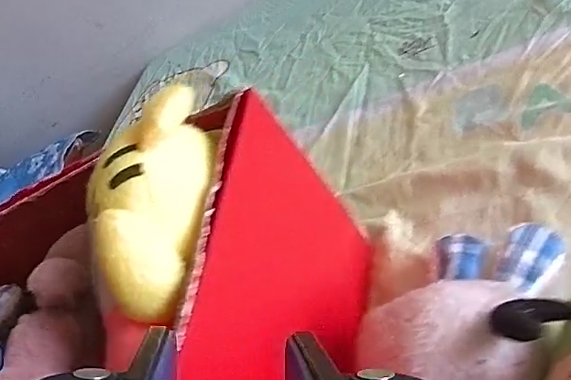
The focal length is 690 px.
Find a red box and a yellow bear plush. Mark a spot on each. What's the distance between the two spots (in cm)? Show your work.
Red box: pixel (283, 257), depth: about 30.0 cm
Yellow bear plush: pixel (150, 179), depth: about 27.2 cm
Gap across the image: about 6.5 cm
Depth gap = 30.0 - 27.2 = 2.8 cm
Distance = sqrt(gap across the image^2 + depth gap^2) = sqrt(6.5^2 + 2.8^2) = 7.1 cm
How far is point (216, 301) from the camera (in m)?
0.248
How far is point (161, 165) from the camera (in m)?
0.276
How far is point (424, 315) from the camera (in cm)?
24.3
